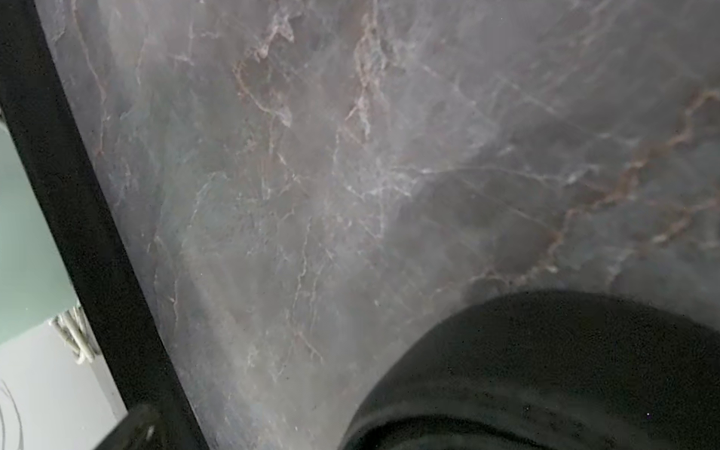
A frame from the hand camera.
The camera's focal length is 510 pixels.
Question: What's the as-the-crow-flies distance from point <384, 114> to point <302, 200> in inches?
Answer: 1.6 in

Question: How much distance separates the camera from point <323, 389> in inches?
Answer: 6.3 in

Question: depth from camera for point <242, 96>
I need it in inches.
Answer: 5.3 in

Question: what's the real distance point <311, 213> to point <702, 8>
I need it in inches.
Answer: 3.7 in

